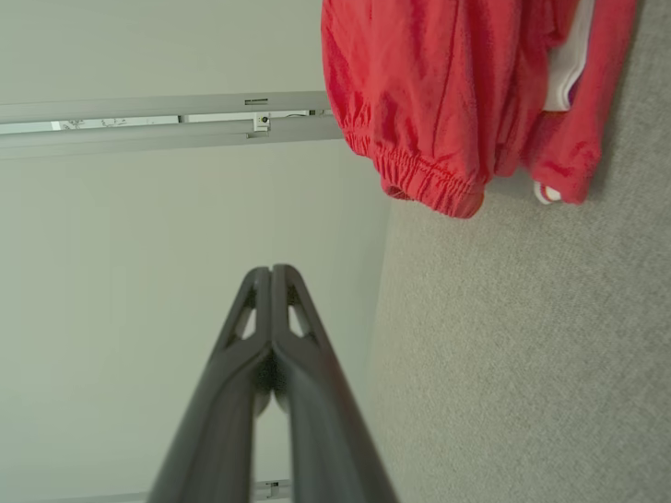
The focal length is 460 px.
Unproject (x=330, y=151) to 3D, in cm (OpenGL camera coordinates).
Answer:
(-0.9, 16.0, -73.7)

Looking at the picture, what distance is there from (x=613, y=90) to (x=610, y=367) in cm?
10.8

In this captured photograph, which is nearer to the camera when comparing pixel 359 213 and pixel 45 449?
pixel 359 213

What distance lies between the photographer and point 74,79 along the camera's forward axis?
1.914 ft

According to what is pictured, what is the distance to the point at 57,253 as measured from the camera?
72.1 centimetres

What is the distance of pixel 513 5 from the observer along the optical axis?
0.568 feet

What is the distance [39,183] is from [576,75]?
0.720 m

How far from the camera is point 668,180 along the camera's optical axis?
0.568 feet

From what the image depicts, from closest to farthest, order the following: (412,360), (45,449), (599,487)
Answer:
(599,487) → (412,360) → (45,449)

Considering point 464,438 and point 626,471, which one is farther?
point 464,438

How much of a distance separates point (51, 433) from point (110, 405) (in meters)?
0.173

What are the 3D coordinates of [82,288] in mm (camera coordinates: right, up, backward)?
(-457, -70, -770)

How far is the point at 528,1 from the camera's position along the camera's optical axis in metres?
0.184

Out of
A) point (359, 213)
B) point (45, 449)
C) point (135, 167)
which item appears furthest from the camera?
point (45, 449)

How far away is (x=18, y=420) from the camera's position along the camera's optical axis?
0.918 meters

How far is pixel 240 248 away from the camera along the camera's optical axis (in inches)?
31.42

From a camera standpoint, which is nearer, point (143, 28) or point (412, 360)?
point (412, 360)

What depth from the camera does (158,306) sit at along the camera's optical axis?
82.6 centimetres

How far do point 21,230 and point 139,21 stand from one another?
39.5 centimetres

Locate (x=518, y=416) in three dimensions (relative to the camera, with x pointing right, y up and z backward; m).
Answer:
(0.096, -0.089, -0.264)

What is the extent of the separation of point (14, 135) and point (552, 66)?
674 millimetres

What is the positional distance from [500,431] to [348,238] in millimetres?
574

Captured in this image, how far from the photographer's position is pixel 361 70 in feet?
0.892
